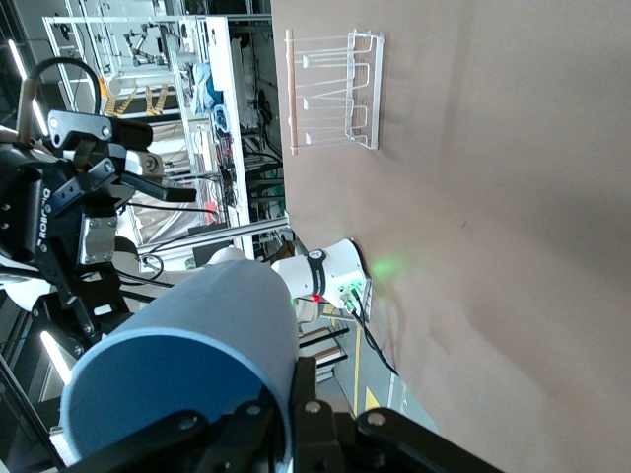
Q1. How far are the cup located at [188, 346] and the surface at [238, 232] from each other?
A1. 1.747 meters.

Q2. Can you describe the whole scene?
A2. The view is turned on its side, with a plain beige-grey surface filling the right and a white wire rack standing on it. A light blue, open-ended object is by the dark gripper at the bottom, and black and white robot parts are at the left and centre. Behind them is a cluttered workspace with metal frames, cables and bright strip lights.

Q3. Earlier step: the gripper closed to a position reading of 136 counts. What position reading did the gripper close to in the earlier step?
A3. 136 counts

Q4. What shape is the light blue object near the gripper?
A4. A hollow, rounded cylinder

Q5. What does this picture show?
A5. A robot's gripper holds a light blue cup-like object above a plain tabletop, with a white wire rack and another robot arm in view.

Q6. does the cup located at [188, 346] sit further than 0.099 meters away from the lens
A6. Yes.

